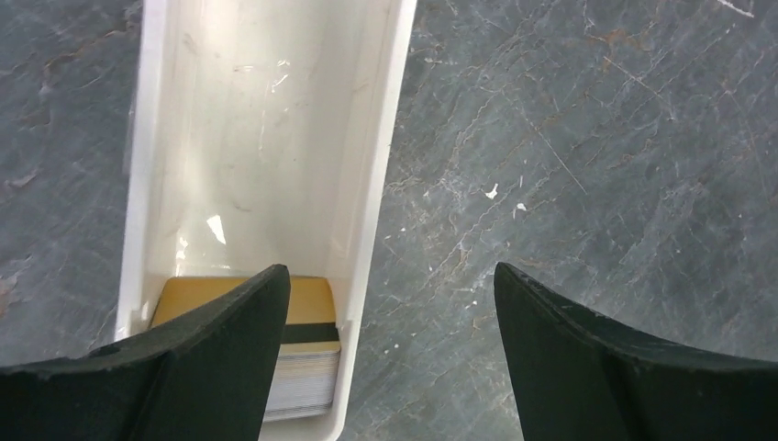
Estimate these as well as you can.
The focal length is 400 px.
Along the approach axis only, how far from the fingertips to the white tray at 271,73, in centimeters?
10.7 cm
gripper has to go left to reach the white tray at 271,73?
yes
